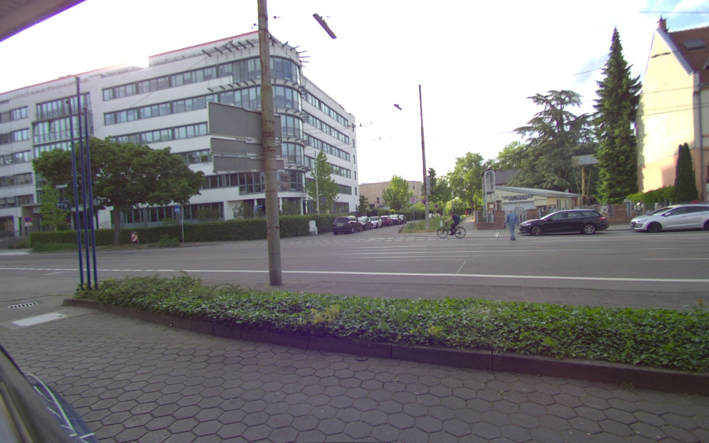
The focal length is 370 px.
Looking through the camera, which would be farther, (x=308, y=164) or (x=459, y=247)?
(x=308, y=164)

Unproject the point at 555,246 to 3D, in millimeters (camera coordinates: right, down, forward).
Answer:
(8644, 1073, 15394)

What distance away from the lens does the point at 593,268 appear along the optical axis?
10024mm

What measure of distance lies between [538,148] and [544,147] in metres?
2.49

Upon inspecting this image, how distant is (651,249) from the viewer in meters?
12.8

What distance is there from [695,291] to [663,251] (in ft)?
22.6

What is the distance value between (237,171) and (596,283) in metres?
8.66

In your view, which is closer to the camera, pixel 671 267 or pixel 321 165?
pixel 671 267

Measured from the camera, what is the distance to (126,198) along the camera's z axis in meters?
32.0

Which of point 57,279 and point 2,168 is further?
point 2,168

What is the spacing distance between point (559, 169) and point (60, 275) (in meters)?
81.2

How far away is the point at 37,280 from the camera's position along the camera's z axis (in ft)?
48.3

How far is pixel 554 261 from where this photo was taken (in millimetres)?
11396

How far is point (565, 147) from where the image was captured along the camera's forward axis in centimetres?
7418

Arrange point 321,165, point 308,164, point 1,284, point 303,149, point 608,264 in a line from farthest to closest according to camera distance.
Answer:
point 308,164
point 303,149
point 321,165
point 1,284
point 608,264

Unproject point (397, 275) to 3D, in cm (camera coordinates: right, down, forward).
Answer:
(138, 154, 1055)

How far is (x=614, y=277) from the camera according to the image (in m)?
8.83

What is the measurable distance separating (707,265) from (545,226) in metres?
14.1

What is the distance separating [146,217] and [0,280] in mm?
33373

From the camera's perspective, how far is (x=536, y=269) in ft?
33.6

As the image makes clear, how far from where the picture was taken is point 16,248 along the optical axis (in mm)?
41929

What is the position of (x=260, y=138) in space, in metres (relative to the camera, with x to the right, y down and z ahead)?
(-2.25, -2.02, 9.40)

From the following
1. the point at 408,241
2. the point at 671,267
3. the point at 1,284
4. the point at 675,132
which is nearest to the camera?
the point at 671,267
